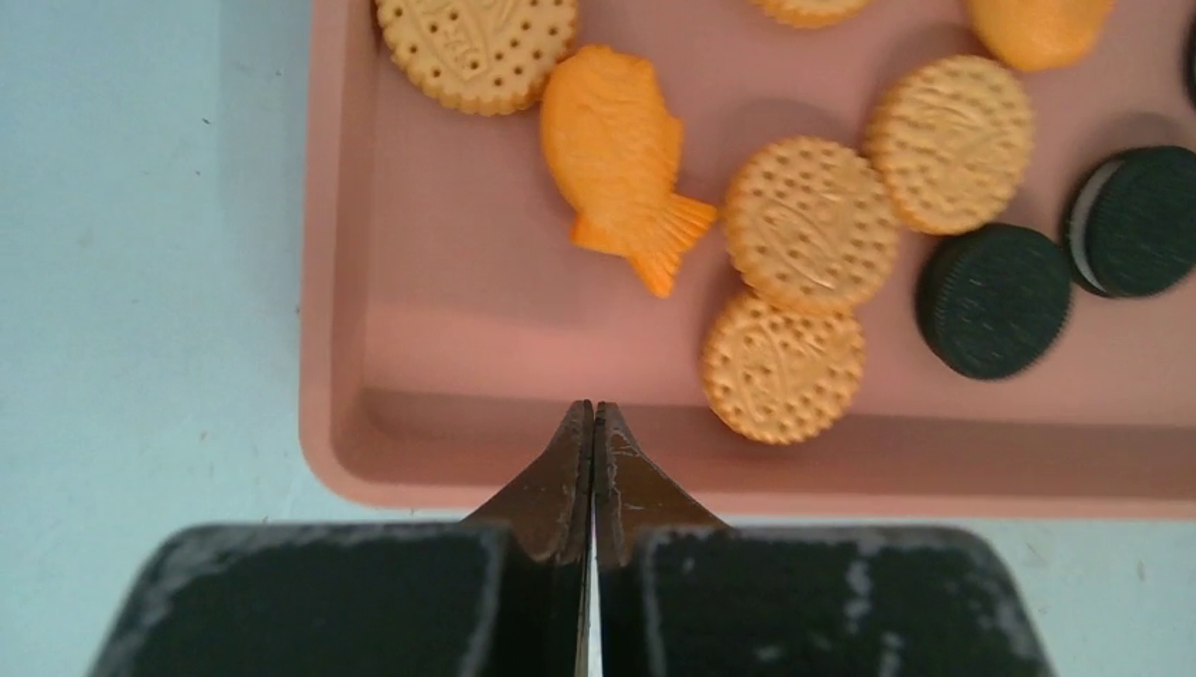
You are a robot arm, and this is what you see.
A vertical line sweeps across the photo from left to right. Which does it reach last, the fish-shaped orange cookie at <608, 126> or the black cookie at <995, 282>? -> the black cookie
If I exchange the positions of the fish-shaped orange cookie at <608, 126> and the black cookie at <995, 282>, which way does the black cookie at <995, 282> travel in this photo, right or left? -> left
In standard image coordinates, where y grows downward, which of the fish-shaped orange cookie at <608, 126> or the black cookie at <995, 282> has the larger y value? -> the black cookie
